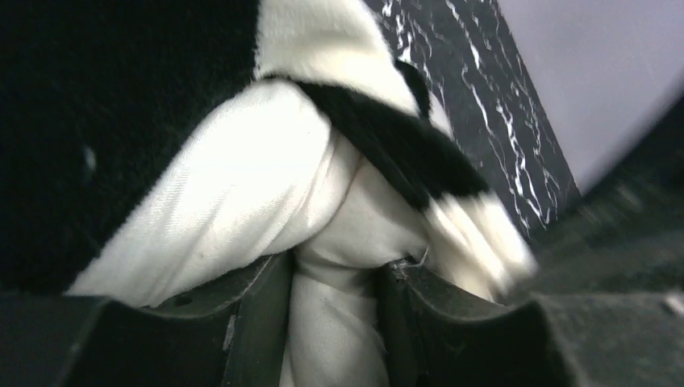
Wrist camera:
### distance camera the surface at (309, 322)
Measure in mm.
106 millimetres

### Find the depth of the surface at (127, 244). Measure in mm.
78 millimetres

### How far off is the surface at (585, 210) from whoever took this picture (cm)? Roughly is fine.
10 centimetres

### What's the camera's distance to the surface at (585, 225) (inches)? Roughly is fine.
4 inches

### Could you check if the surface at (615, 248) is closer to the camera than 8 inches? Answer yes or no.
Yes

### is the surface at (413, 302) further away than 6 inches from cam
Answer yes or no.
No

